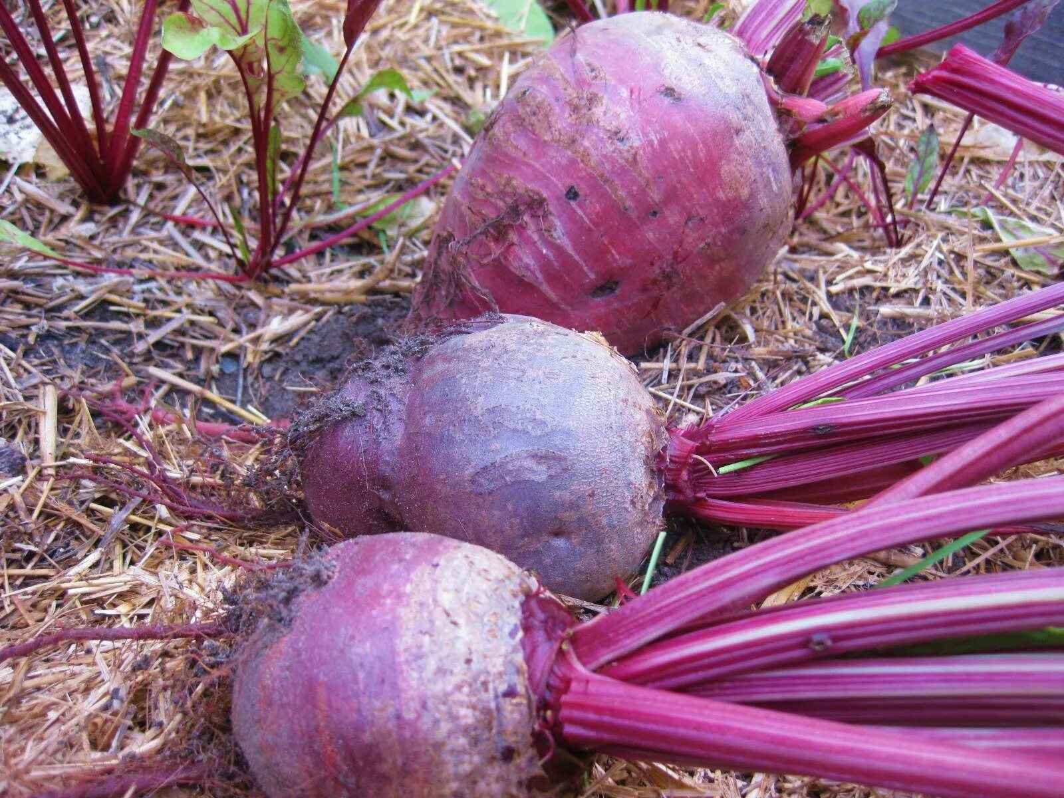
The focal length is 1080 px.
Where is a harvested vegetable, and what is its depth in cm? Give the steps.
Position in the image: (636, 175)
Opposite edges: (412, 310), (875, 90)
Size in the image = √((875 − 412)² + (310 − 90)²) = 513 px
True size ≈ 15.0 cm
Distance = focal length × true size ÷ size in the image = 1080 × 15.0 ÷ 513 = 31.6 cm
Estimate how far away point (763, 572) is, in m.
0.233
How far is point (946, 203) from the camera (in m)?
0.406
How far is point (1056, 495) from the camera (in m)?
0.227
